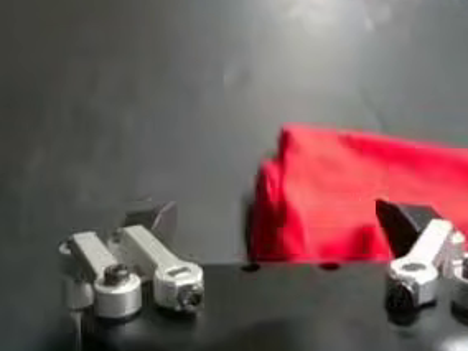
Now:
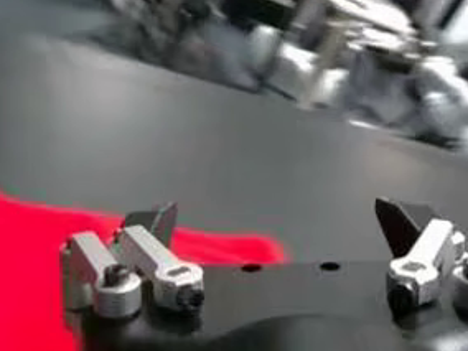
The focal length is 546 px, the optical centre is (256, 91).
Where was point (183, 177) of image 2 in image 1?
out of view
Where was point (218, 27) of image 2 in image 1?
out of view
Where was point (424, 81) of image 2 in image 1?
out of view
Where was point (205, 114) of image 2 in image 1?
out of view
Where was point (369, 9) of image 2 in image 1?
out of view
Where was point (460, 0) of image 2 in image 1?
out of view
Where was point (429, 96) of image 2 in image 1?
out of view
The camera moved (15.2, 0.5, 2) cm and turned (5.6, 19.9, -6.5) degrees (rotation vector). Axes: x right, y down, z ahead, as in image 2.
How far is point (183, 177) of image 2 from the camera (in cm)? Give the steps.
Match in image 1: out of view, so can't triangulate
Estimated depth ~ 45.9 cm
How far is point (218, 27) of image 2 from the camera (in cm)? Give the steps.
Match in image 1: out of view, so can't triangulate
Estimated depth ~ 366.3 cm
